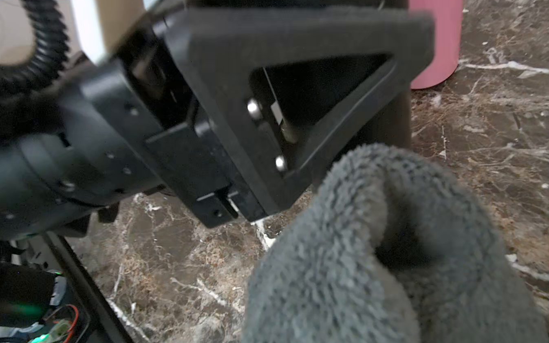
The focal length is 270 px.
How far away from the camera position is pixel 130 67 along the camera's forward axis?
0.092 meters

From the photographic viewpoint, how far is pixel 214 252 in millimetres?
294

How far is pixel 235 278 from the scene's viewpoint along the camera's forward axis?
26.5cm

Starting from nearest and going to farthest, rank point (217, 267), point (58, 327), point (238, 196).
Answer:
point (238, 196) → point (217, 267) → point (58, 327)

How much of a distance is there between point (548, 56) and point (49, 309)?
1.914 feet

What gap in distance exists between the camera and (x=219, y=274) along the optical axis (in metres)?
0.277

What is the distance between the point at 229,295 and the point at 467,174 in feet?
0.767

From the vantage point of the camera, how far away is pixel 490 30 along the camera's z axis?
0.268 metres

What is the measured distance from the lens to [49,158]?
0.112 m

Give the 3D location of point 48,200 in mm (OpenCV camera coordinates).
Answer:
(-90, 12, 121)

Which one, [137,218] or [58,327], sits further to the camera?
[137,218]

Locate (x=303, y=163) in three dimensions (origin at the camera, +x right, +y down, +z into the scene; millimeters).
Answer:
(11, -3, 99)

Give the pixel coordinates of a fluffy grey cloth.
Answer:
(360, 294)

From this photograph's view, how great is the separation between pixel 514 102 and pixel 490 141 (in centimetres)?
4.2

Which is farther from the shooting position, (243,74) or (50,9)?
(50,9)

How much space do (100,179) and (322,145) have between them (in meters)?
0.089

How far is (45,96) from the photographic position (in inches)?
4.34

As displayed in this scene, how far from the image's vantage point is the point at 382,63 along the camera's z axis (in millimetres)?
93
